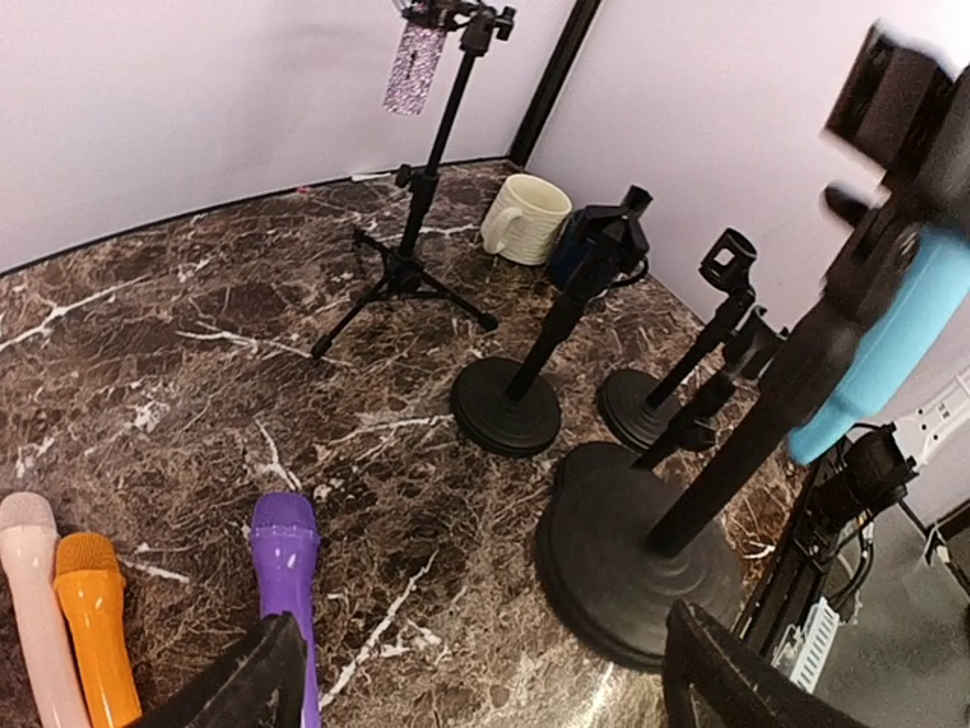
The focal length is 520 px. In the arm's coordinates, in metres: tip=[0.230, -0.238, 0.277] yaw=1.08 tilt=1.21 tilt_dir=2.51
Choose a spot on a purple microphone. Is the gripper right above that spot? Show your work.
Purple microphone: at (284, 539)
Where the gripper would land: (344, 722)
Offset right in the image ~ -0.054 m
Offset up in the image ~ 0.106 m
Image right, in the arm's axes = (cos(yaw), sin(yaw)) = (cos(1.08), sin(1.08)) = (0.471, 0.882)
Image up, in the arm's axes = (-sin(yaw), cos(yaw)) = (-0.882, 0.471)
Move = offset right * image right + offset up * image up = -0.054 * (0.471, 0.882) + 0.106 * (-0.882, 0.471) = (-0.119, 0.002) m
Target = tip + move = (0.230, -0.238) + (-0.119, 0.002) = (0.111, -0.236) m
Distance to move = sqrt((-0.119)**2 + 0.002**2) = 0.119 m
Lined up (within 0.02 m)? 0.119 >= 0.02, so no
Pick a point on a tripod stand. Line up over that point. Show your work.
Tripod stand: at (405, 276)
Where the gripper would land: (344, 722)
Offset right in the image ~ 0.001 m
Offset up in the image ~ 0.393 m
Image right, in the arm's axes = (cos(yaw), sin(yaw)) = (cos(1.08), sin(1.08)) = (0.471, 0.882)
Image up, in the arm's axes = (-sin(yaw), cos(yaw)) = (-0.882, 0.471)
Move = offset right * image right + offset up * image up = 0.001 * (0.471, 0.882) + 0.393 * (-0.882, 0.471) = (-0.346, 0.186) m
Target = tip + move = (0.230, -0.238) + (-0.346, 0.186) = (-0.116, -0.052) m
Distance to move = sqrt((-0.346)**2 + 0.186**2) = 0.393 m
Lined up before the move (within 0.02 m)? 0.393 >= 0.02, so no
